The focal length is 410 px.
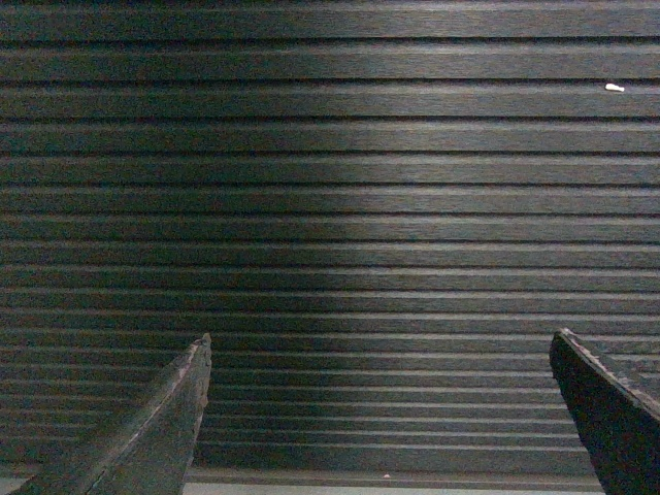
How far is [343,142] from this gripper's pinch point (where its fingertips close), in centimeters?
20.0

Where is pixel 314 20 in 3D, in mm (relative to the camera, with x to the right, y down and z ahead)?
(-14, -138, 241)

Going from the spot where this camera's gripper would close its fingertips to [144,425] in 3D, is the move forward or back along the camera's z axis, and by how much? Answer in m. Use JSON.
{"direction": "back", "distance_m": 0.029}

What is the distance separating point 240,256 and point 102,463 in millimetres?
260

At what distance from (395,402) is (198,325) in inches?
7.76

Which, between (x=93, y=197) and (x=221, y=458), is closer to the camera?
(x=93, y=197)

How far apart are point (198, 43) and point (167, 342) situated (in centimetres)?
24.4

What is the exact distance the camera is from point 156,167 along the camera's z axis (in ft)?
0.945

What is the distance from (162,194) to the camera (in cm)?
29.9

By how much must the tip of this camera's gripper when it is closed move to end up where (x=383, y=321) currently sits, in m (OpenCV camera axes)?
(0.029, 0.033, 0.251)

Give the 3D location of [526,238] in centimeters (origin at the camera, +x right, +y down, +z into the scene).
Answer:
(14.2, -1.3, 31.2)

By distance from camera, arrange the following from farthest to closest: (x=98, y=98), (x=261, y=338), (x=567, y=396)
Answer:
(x=261, y=338) > (x=98, y=98) > (x=567, y=396)

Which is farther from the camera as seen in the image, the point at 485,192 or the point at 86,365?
the point at 86,365

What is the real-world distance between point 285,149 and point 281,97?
3.3cm

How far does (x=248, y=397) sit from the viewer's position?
397mm

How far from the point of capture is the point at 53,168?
0.294 meters

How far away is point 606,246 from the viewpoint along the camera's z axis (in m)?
0.313

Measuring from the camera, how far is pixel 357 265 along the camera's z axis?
1.066ft

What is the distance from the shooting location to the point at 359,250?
0.319 m

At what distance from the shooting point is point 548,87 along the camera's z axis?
25.7cm

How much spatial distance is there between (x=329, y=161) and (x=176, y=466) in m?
0.227

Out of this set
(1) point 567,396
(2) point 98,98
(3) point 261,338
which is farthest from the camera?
(3) point 261,338

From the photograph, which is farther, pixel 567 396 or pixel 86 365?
pixel 86 365

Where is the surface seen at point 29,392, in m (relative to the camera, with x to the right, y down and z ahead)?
(-0.301, 0.133, 0.401)

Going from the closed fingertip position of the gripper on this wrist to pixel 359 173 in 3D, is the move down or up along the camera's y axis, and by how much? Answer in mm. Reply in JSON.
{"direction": "up", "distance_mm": 80}

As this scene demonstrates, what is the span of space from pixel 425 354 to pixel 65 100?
334 millimetres

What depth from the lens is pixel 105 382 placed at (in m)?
0.388
